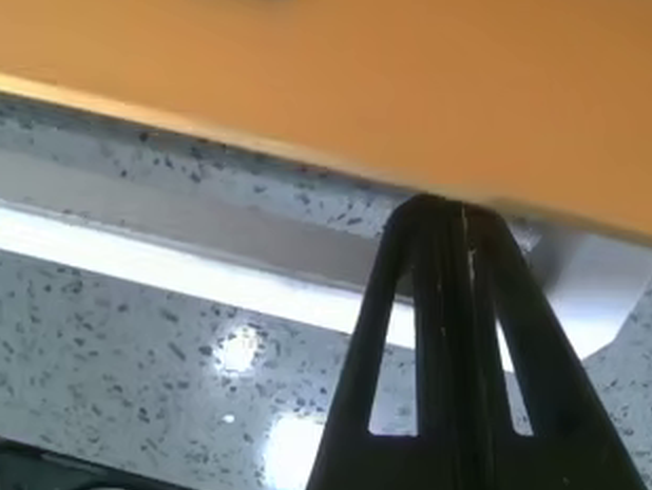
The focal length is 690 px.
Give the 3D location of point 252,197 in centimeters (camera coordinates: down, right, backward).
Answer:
(-1.0, -1.6, -15.4)

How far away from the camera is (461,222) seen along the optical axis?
10.9 centimetres

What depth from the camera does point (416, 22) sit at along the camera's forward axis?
93 mm

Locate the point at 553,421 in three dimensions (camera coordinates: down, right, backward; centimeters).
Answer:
(2.1, 2.8, -8.1)

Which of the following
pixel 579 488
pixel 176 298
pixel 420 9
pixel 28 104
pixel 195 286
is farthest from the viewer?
pixel 176 298

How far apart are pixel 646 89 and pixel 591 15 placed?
0.022 meters

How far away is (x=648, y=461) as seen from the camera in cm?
17.9

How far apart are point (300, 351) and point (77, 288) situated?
0.060 m

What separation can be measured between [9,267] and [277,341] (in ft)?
0.232

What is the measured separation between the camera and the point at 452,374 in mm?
82

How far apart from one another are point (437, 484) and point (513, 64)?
54mm

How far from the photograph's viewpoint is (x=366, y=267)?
0.122 meters

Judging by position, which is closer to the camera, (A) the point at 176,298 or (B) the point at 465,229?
(B) the point at 465,229

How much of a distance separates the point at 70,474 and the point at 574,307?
0.942 ft

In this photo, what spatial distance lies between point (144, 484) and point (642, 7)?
299 millimetres

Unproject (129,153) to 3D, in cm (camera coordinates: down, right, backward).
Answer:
(-2.0, -4.2, -15.3)

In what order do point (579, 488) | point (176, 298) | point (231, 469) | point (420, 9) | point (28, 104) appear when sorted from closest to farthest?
point (579, 488)
point (420, 9)
point (28, 104)
point (176, 298)
point (231, 469)

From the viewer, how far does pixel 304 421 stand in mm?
197

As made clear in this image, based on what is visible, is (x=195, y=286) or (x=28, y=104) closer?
(x=195, y=286)

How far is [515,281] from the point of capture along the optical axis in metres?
0.100

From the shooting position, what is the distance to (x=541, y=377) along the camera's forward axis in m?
0.086

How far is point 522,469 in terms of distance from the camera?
0.071 metres
